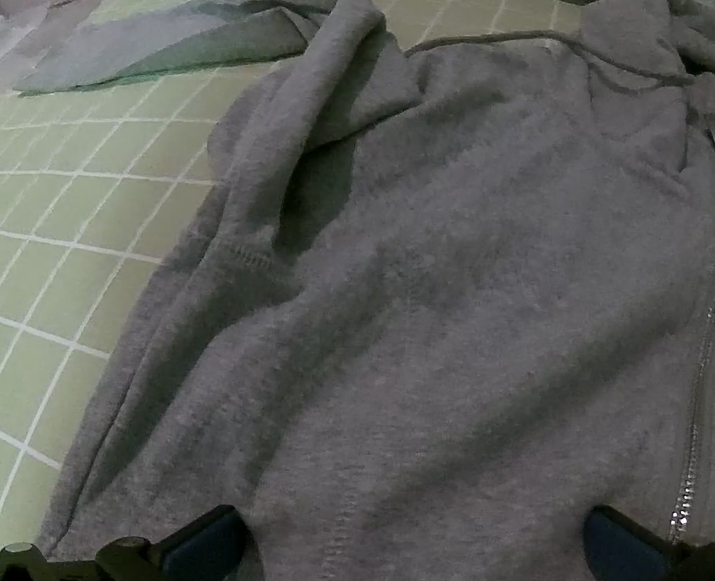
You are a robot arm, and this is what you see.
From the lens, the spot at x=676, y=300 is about 6.5 inches away.
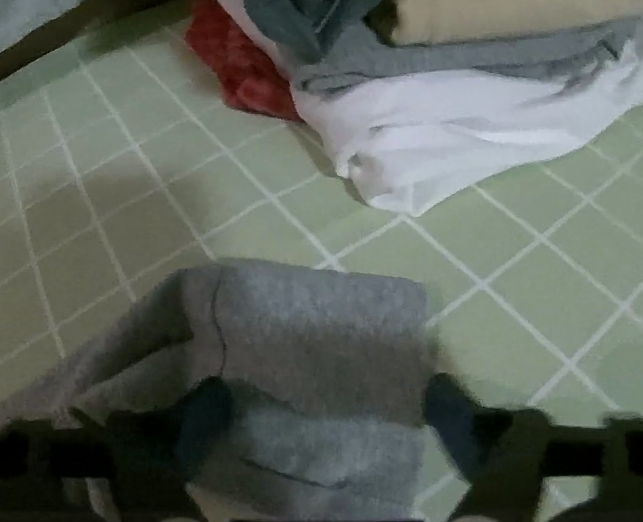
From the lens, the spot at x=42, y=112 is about 12.5 inches away.
